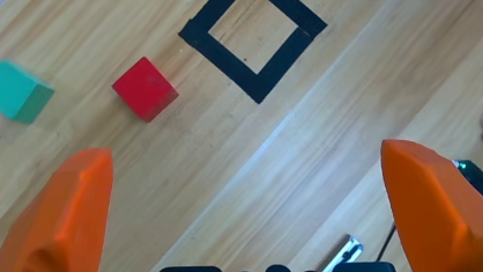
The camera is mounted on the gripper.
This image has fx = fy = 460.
The red cube at <145, 90> — how wide is it in reality?

45 mm

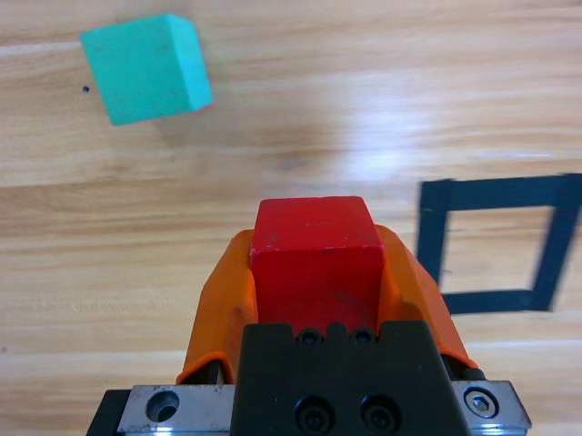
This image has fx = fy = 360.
The teal-green cube at <146, 63> — how wide is it in reality?

52 mm

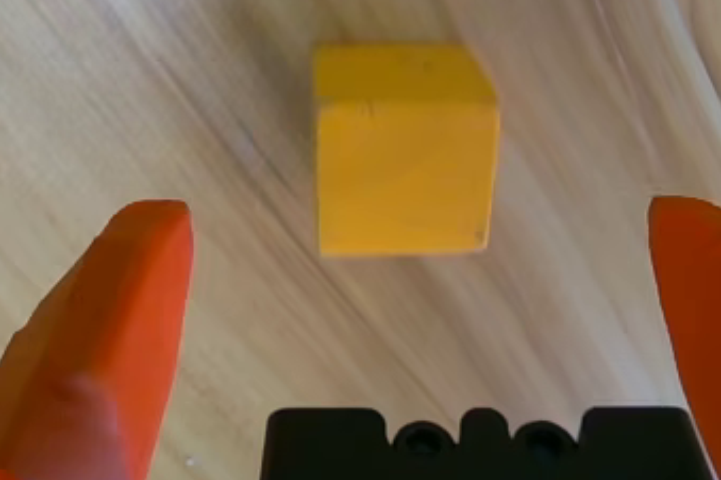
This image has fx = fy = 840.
The yellow cube at <405, 109> — how wide is it in reality?

39 mm

